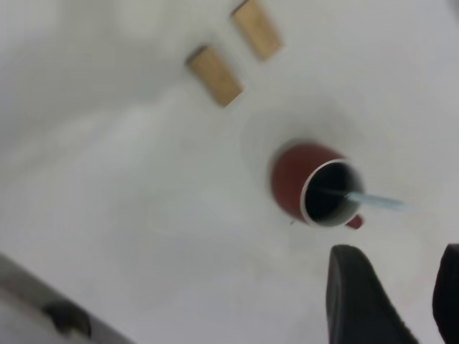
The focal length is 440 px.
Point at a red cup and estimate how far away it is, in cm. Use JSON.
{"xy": [310, 172], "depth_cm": 46.9}
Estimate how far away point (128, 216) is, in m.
0.510
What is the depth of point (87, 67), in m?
0.459
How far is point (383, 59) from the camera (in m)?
0.564
